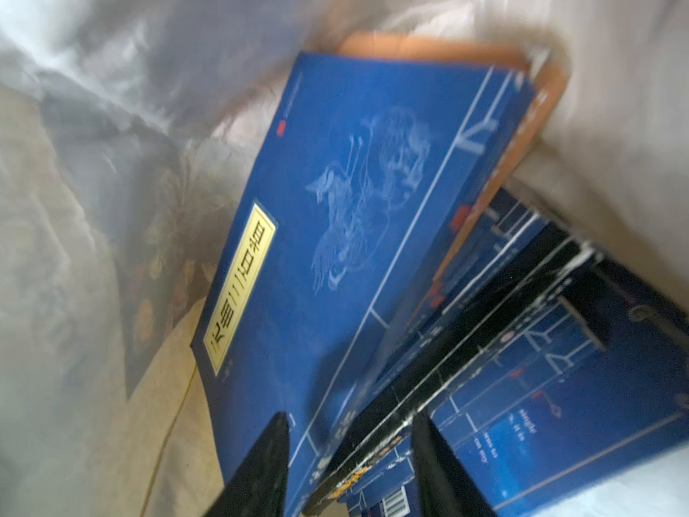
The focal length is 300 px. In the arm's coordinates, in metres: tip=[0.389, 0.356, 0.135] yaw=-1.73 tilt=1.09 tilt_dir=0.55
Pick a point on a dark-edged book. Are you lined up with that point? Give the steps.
Dark-edged book: pixel (467, 355)
Spot straight below the gripper: (492, 407)
Error right in the image: about 0.005 m (measured parallel to the ground, though from here the point appears left of the landing spot)
Error up in the image: about 0.023 m
Image right, in the arm's axes = (cos(yaw), sin(yaw)) = (cos(-1.73), sin(-1.73)) = (-0.159, -0.987)
Image up, in the arm's axes = (-sin(yaw), cos(yaw)) = (0.987, -0.159)
Move = error right * image right + error up * image up = 0.005 * (-0.159, -0.987) + 0.023 * (0.987, -0.159) = (0.022, -0.009) m
New position = tip + move = (0.389, 0.356) + (0.022, -0.009) = (0.411, 0.347) m
Distance to move = sqrt(0.022^2 + (-0.009)^2) = 0.024 m
Lined up (within 0.02 m)? 0.024 >= 0.02, so no
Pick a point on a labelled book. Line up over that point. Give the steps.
Labelled book: pixel (350, 210)
Spot straight below the gripper: (492, 407)
Error right in the image: about 0.003 m
Error up in the image: about 0.069 m
Image right, in the arm's axes = (cos(yaw), sin(yaw)) = (cos(-1.73), sin(-1.73)) = (-0.159, -0.987)
Image up, in the arm's axes = (-sin(yaw), cos(yaw)) = (0.987, -0.159)
Move = error right * image right + error up * image up = 0.003 * (-0.159, -0.987) + 0.069 * (0.987, -0.159) = (0.068, -0.014) m
New position = tip + move = (0.389, 0.356) + (0.068, -0.014) = (0.457, 0.342) m
Distance to move = sqrt(0.068^2 + (-0.014)^2) = 0.069 m
Lined up before moving (within 0.02 m)? 0.069 >= 0.02, so no
